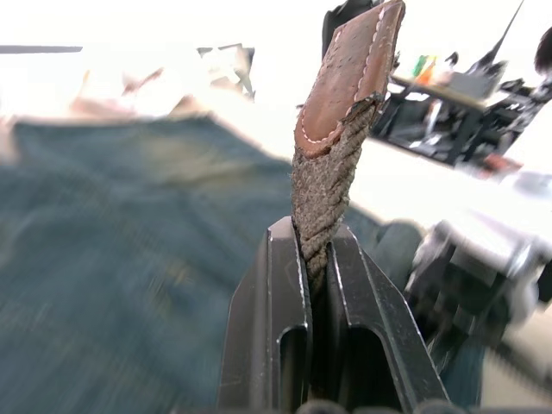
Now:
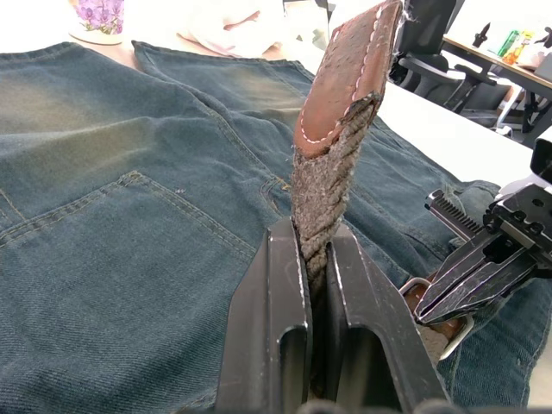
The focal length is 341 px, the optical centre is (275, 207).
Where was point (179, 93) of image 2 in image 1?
[55, 180]
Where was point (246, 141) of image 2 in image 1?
[137, 225]
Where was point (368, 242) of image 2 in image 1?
hidden
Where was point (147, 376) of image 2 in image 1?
out of view
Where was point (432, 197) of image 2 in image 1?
hidden
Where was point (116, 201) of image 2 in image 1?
out of view
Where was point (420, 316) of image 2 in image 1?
out of view
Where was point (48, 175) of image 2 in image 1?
out of view
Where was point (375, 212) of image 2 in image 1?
hidden
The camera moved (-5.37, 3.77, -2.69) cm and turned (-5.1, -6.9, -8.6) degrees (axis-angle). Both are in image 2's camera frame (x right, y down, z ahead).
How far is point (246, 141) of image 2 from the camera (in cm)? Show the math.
Same point in image 1: (137, 225)
Lens distortion: small
Without the rotation = (137, 225) rotated by (5.1, 6.9, 8.6) degrees = (184, 178)
Disparity in x = 184 - 246 = -62 px
Pixels from centre = 184 - 275 = -91 px
Depth = (focal length × move right - pixels from centre × move ahead) / disparity = (341 × (-5.37) - (-91) × (-2.69)) / (-62) = (-1831.17 - 244.79) / (-62) = -2075.96 / (-62) = 33.5 cm
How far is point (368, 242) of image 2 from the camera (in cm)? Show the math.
Same point in image 1: hidden, so can't triangulate
Depth by eye ≈ 26.7 cm
